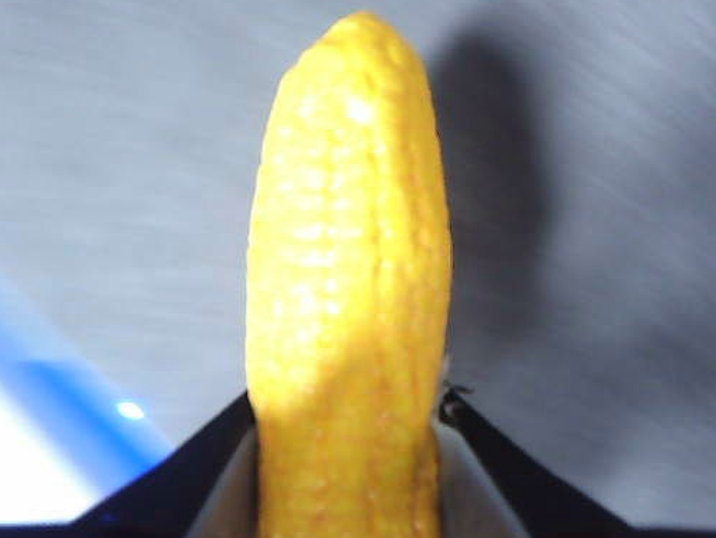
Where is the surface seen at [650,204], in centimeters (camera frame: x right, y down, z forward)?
(6.6, -1.4, 14.8)

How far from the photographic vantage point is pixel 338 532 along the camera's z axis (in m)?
0.098

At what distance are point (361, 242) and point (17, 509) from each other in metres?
0.176

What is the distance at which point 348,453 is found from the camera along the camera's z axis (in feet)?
0.325

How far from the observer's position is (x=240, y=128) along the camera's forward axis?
0.577 ft

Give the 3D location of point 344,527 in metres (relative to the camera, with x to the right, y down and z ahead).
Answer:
(-0.002, 0.039, 0.098)

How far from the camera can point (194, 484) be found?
8.8 cm

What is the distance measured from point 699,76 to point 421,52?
0.203ft

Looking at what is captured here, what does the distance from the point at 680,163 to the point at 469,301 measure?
0.056 meters

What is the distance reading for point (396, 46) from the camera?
0.374 ft

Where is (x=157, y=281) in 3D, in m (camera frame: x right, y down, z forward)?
(-0.058, 0.004, 0.188)

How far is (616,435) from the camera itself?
155 millimetres

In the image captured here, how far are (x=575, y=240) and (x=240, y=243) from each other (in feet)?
0.288

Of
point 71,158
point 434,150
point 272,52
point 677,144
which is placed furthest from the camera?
point 71,158

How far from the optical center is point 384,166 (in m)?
0.105

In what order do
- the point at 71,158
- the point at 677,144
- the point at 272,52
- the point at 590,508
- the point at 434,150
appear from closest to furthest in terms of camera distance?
the point at 590,508 < the point at 434,150 < the point at 677,144 < the point at 272,52 < the point at 71,158

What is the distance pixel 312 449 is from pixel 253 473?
11mm

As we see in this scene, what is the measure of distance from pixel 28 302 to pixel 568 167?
16.4cm

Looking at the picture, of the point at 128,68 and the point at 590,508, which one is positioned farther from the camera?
the point at 128,68

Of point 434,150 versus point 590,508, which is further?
point 434,150

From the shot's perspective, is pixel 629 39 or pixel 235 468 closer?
pixel 235 468

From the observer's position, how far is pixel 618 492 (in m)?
0.156

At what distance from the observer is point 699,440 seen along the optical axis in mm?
150
